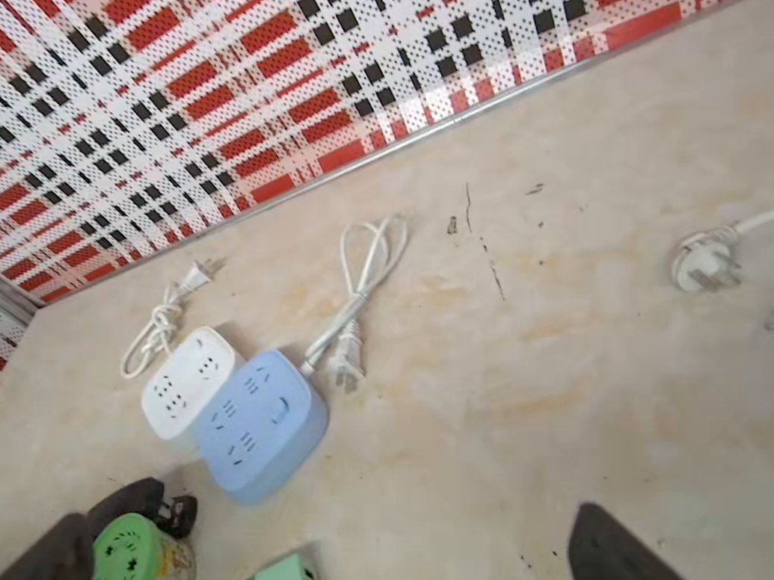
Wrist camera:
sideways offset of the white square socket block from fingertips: 11.1 cm left
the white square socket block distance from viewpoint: 48.1 cm
